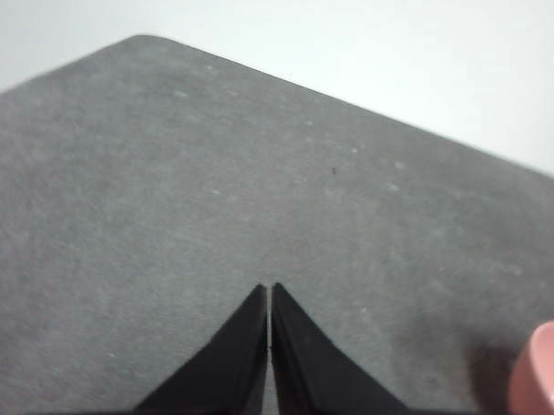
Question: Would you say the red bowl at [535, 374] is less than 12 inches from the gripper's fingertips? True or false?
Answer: true

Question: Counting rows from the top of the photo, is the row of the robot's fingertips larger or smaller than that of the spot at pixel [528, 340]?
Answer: smaller

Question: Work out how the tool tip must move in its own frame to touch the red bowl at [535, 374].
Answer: right 5.9 inches / down 4.1 inches / forward 3.1 inches

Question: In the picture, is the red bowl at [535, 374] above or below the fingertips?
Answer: below

